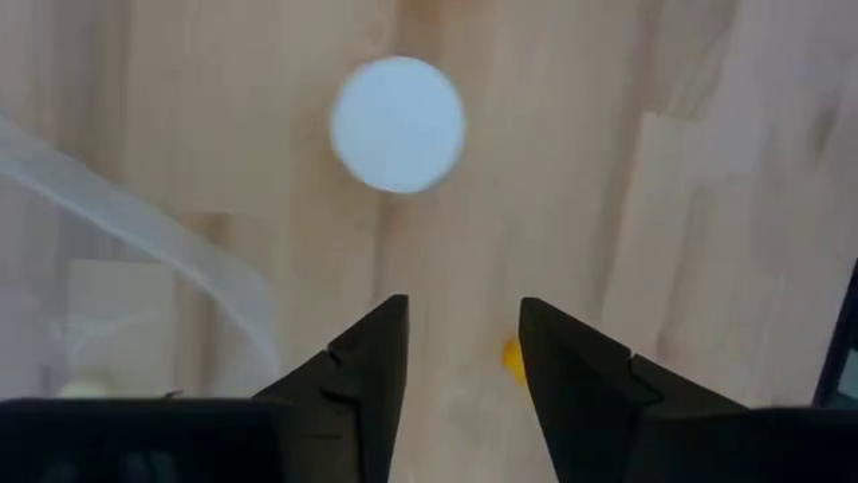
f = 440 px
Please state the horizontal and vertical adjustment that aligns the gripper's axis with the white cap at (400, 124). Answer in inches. It's 0.8 in to the left and 1.7 in up.
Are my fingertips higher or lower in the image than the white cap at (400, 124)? In the image, the fingertips appear lower than the white cap at (400, 124).
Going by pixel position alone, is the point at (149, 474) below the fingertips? Yes.
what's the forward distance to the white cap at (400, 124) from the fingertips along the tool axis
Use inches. Estimated 2.3 in.
